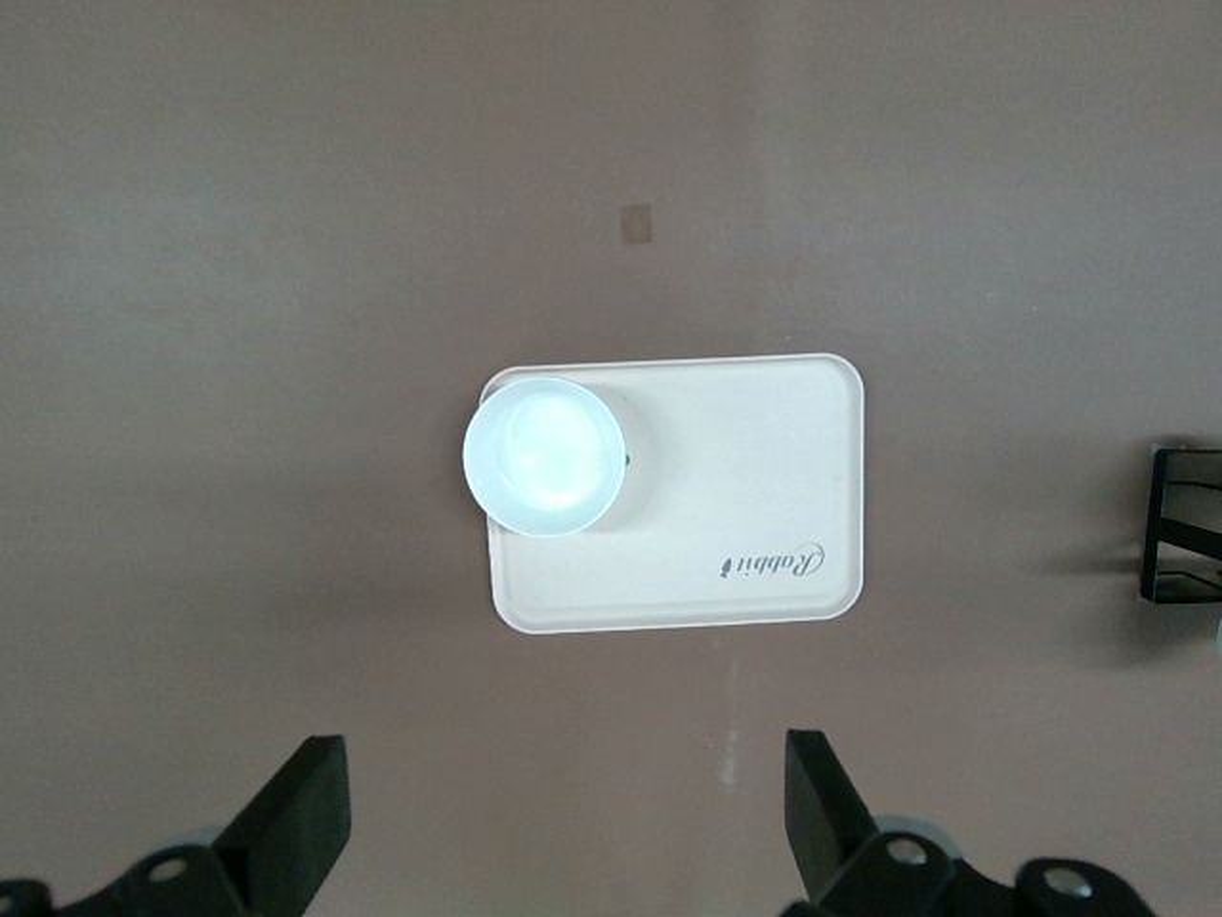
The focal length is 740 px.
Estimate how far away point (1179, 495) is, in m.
0.607
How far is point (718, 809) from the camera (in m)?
0.644
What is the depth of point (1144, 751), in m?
0.644
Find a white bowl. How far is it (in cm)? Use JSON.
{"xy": [545, 457], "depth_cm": 58.0}
